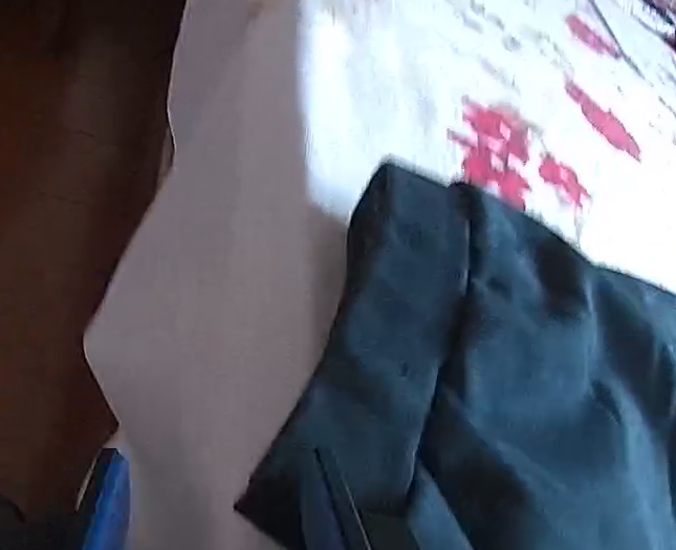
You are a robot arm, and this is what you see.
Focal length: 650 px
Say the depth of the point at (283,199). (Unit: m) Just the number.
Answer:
0.265
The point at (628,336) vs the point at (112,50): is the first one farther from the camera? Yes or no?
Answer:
No
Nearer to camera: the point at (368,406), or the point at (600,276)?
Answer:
point at (368,406)
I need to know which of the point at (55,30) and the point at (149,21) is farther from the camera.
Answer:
point at (149,21)
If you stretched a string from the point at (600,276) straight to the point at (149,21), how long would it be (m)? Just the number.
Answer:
1.072
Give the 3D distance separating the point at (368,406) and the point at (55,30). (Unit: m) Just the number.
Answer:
0.937
